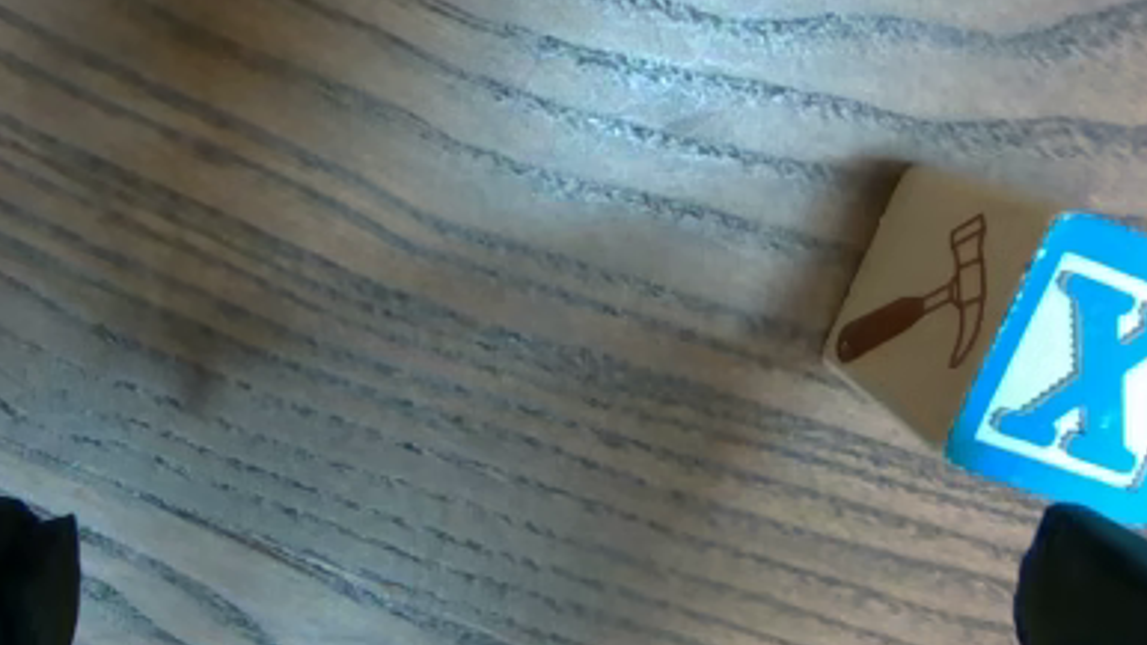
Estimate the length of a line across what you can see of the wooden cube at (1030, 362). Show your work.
Actual span ~ 3.1 cm
Edges: (984, 475), (1092, 214)
Apparent span = sqrt((1092 - 984)**2 + (475 - 214)**2) = 282 px
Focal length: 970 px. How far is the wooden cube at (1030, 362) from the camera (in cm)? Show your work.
Depth = focal length * actual span / apparent span = 970 * 3.1 / 282 = 10.7 cm
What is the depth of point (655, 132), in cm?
12.6
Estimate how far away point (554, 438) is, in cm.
13.3
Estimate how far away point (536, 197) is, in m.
0.126
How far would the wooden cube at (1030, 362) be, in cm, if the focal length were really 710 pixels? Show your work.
Depth = focal length * actual span / apparent span = 710 * 3.1 / 282 = 7.8 cm
